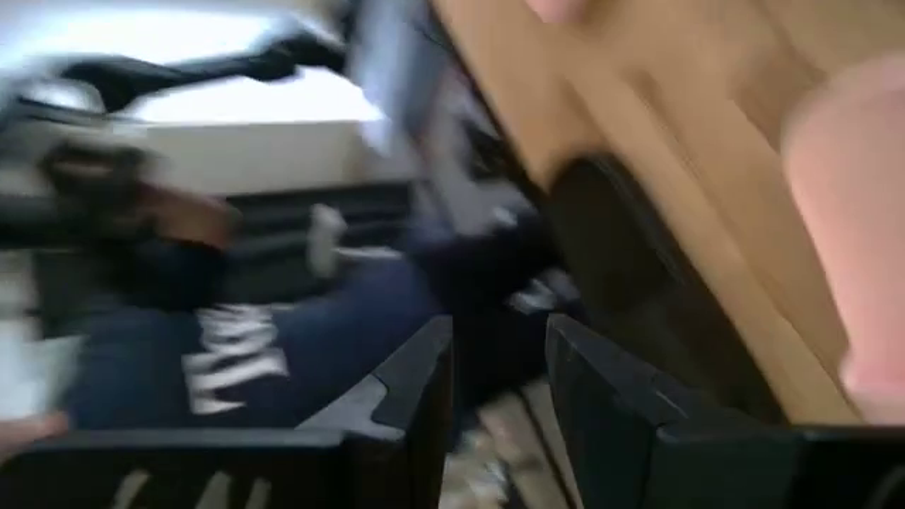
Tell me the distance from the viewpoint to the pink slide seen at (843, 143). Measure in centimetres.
23.0 centimetres.
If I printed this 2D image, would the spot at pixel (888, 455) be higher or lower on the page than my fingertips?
Lower.
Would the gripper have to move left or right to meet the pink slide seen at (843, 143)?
Right.
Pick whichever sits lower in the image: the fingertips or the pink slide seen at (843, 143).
The fingertips.
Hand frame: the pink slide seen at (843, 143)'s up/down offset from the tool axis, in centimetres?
2.8 centimetres up.
